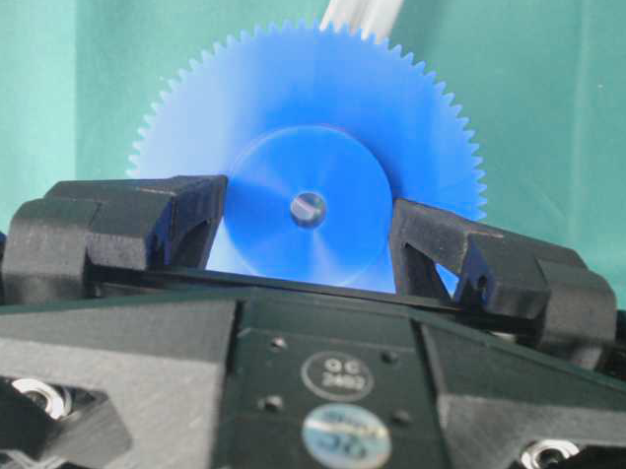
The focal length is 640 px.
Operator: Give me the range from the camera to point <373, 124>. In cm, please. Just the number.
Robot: 17.8
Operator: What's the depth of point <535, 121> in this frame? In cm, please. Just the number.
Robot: 29.9
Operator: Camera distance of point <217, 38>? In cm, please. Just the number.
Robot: 28.0
